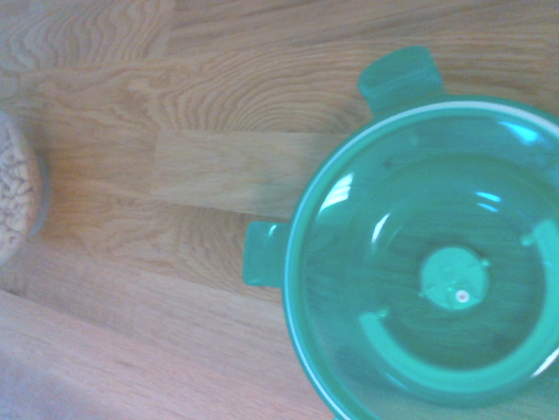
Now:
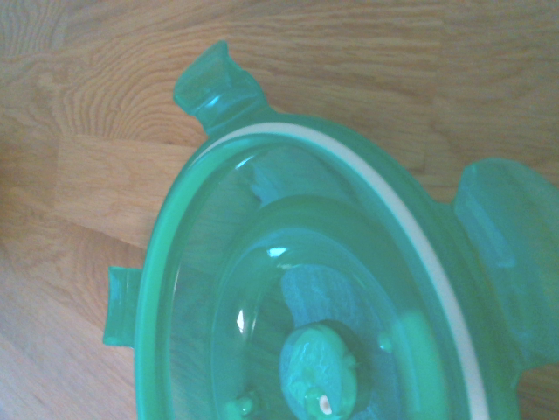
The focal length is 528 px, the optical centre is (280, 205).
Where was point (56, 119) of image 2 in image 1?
[153, 118]
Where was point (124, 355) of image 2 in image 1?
[239, 303]
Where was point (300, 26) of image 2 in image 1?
[427, 45]
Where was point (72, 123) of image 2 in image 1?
[175, 121]
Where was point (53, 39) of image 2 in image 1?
[150, 52]
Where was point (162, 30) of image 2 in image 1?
[285, 46]
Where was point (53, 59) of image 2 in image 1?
[150, 68]
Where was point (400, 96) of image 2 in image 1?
[514, 91]
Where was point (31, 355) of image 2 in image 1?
[113, 326]
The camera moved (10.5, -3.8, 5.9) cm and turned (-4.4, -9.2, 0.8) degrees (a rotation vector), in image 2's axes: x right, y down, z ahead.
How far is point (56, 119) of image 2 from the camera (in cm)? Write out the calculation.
Same point in image 1: (153, 118)
Lens distortion: small
With the camera's turn undone = (153, 118) rotated by (4.4, 9.2, -0.8) degrees = (237, 80)
Parallax in x = 237 - 56 = 181 px
Pixels from centre = 237 - 280 = -43 px
Depth = (focal length * move right - pixels from centre * move ahead) / parallax = (528 * 10.5 - (-43) * 5.9) / 181 = (5544 - (-253.7)) / 181 = 5797.7 / 181 = 32.0 cm
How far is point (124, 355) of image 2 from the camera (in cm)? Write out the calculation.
Same point in image 1: (239, 303)
Lens distortion: small
With the camera's turn undone = (239, 303) rotated by (4.4, 9.2, -0.8) degrees = (325, 261)
Parallax in x = 325 - 124 = 201 px
Pixels from centre = 325 - 280 = 45 px
Depth = (focal length * move right - pixels from centre * move ahead) / parallax = (528 * 10.5 - 45 * 5.9) / 201 = (5544 - 265.5) / 201 = 5278.5 / 201 = 26.3 cm
